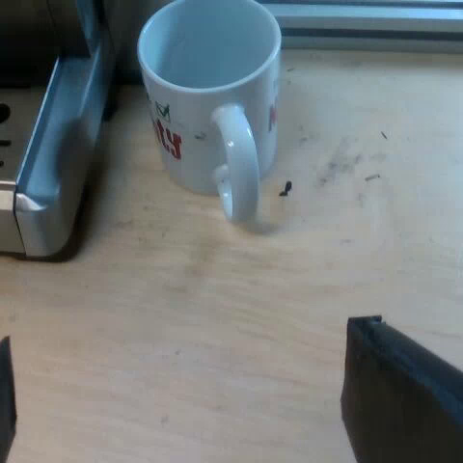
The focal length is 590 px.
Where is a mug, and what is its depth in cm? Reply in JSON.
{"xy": [204, 93], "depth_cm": 31.7}
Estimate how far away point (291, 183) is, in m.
0.397
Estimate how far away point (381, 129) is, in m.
0.412
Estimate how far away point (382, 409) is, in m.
0.096
